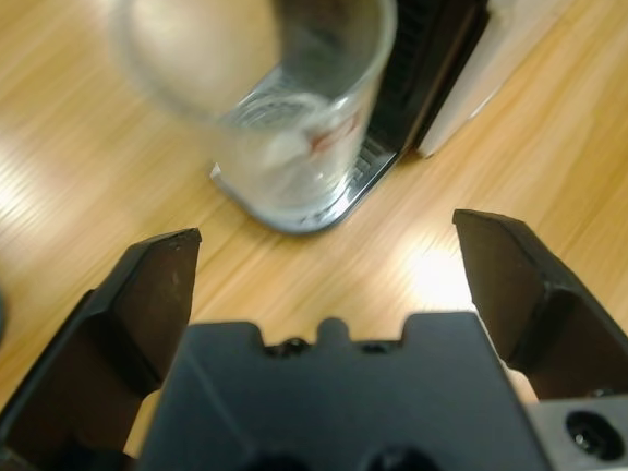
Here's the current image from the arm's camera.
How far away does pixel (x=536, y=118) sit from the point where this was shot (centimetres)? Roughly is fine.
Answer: 21 cm
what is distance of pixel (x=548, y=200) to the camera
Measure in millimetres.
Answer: 192 mm
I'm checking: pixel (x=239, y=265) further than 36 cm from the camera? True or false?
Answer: false
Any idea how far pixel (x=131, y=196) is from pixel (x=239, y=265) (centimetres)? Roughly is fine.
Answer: 7 cm
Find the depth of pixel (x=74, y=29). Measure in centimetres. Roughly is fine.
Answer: 22 cm
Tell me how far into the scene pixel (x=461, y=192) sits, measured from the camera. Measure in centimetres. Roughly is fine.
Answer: 19 cm
